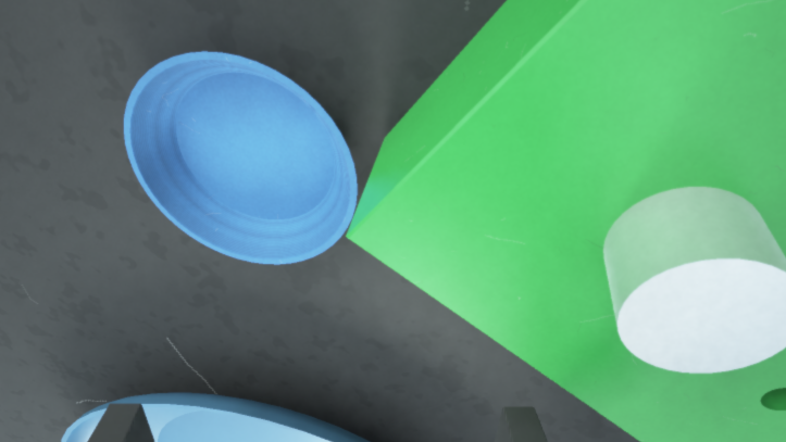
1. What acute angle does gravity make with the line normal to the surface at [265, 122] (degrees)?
0 deg
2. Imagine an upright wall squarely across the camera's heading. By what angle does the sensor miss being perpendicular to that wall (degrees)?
38 deg
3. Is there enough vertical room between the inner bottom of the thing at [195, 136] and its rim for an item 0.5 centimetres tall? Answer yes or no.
yes
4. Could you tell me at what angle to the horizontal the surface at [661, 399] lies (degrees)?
0 deg
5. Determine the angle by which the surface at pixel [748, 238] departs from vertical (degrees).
0 deg
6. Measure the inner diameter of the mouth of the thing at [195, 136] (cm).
5.2 centimetres
